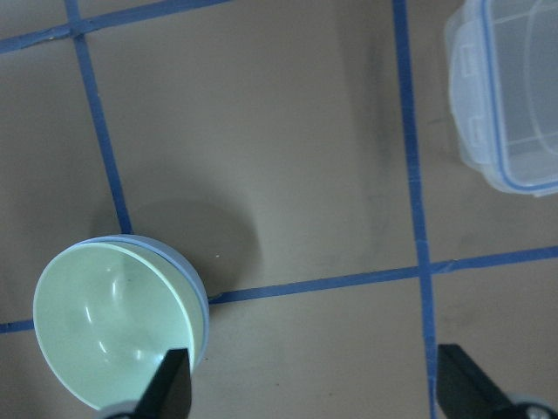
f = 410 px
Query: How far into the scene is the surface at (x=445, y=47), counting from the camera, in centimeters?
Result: It's about 30.0 cm away.
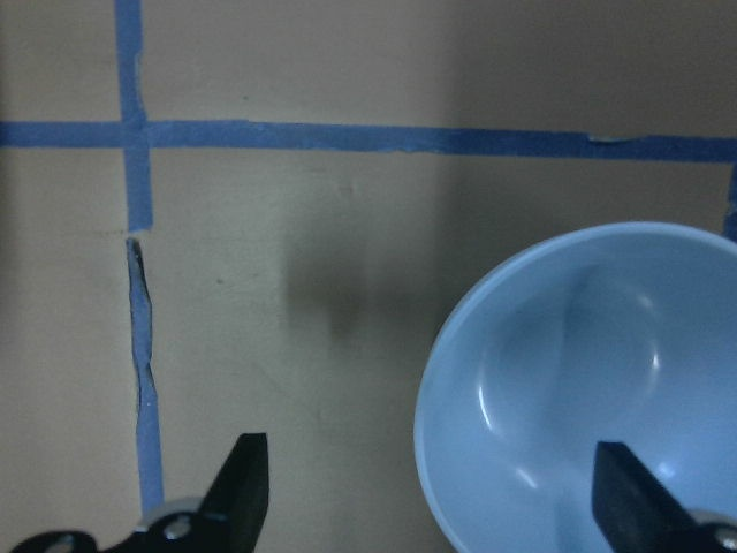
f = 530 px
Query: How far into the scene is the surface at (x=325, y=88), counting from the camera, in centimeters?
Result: It's about 20.3 cm away.
